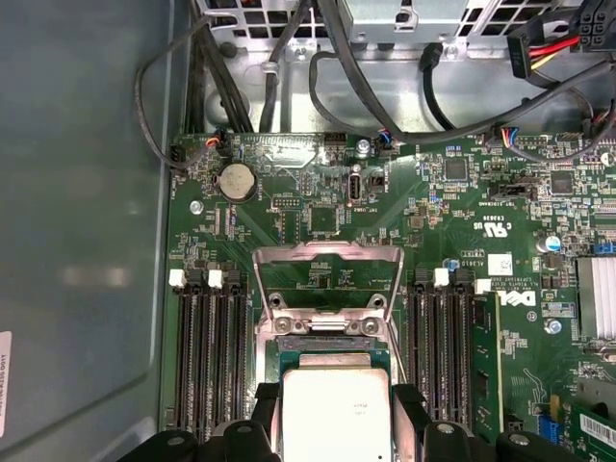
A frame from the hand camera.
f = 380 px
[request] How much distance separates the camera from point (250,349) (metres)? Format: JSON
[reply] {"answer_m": 0.206}
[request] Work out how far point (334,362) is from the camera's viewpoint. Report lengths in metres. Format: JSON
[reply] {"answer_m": 0.145}
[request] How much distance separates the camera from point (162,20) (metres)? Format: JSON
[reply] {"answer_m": 0.212}
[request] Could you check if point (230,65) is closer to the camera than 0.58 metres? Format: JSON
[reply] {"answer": true}
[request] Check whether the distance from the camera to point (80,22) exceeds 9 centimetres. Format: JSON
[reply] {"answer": true}
